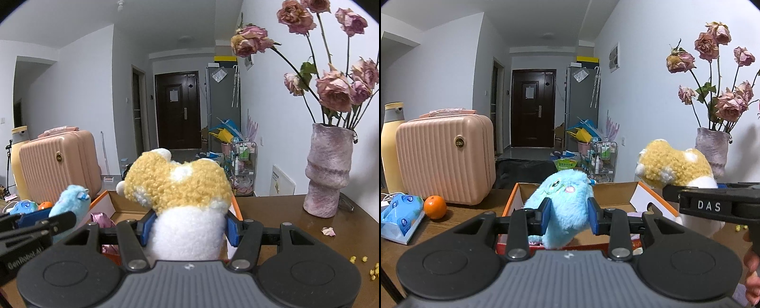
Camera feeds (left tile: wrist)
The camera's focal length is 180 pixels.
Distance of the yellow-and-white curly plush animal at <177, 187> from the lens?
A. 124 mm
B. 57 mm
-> A
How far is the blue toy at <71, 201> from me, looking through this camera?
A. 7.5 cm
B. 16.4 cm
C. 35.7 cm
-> B
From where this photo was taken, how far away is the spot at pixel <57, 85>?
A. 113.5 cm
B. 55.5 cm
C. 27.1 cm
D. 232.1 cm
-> D
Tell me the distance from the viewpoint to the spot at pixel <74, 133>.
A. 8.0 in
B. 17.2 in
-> B
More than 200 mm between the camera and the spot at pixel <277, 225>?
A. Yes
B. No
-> A
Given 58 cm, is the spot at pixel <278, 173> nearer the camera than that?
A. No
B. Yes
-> A
